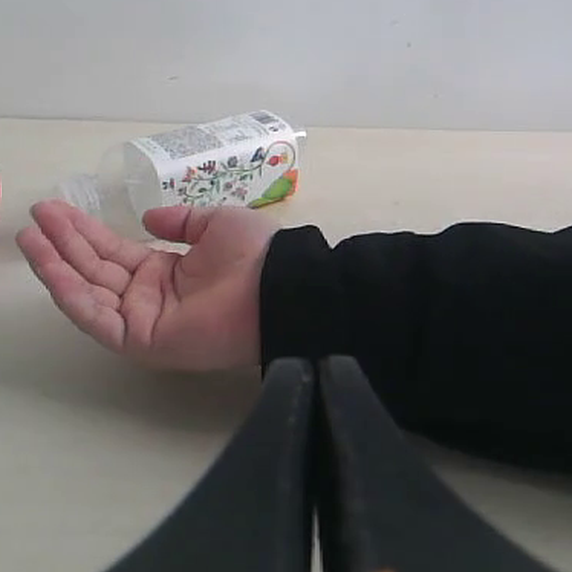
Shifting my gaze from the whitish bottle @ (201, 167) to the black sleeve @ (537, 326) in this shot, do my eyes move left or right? Right
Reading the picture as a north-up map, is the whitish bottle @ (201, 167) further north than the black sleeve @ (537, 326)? Yes
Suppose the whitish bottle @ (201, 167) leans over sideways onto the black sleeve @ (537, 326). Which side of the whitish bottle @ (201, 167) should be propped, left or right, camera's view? Right
